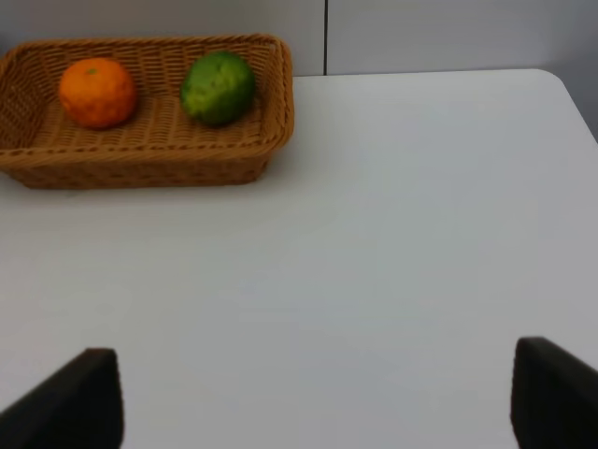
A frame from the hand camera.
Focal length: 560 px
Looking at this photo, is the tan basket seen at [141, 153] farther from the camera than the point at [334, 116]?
No.
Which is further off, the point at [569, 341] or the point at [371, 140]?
point at [371, 140]
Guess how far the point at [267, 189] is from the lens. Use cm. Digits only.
55.1
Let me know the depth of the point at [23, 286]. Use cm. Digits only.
47.0
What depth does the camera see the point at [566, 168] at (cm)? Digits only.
56.6
